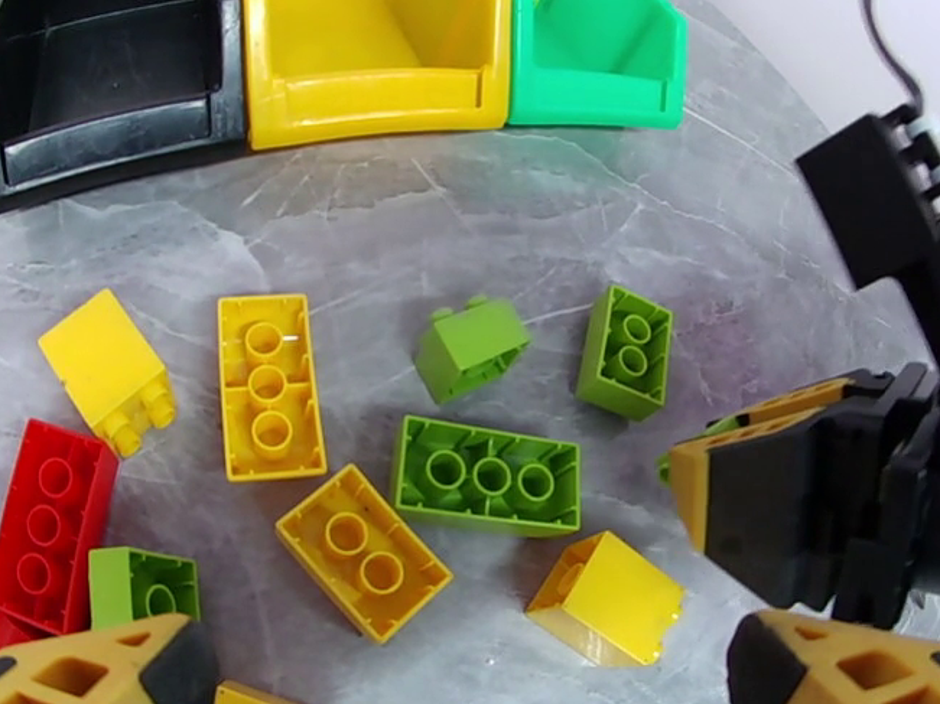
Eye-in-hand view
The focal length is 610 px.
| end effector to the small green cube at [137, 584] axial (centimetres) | 3.9 |
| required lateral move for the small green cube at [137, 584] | left |
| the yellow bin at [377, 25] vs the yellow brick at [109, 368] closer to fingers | yellow brick |
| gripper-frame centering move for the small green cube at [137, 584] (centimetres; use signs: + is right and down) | -9.7, 3.7 |
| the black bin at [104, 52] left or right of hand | left |
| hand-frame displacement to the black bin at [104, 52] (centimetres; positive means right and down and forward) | -20.6, -11.8, 24.2 |
